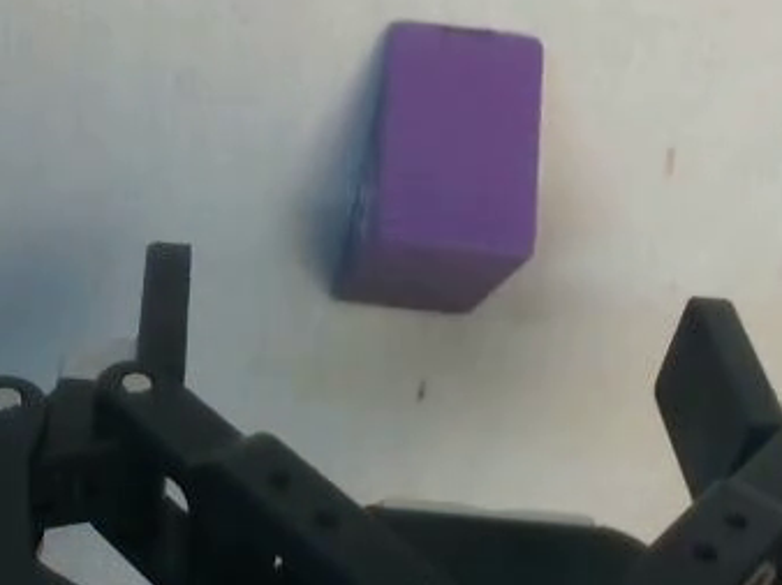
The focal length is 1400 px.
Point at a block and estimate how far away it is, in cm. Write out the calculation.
Position in the image: (438, 165)
Edge pixels: (426, 311), (466, 28)
Apparent size = √((466 − 426)² + (311 − 28)²) = 286 px
True size ≈ 5.6 cm
Distance = focal length × true size / apparent size = 1400 × 5.6 / 286 = 27.4 cm
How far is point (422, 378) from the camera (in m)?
0.30
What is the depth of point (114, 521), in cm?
18.2
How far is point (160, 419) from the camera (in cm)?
17.0
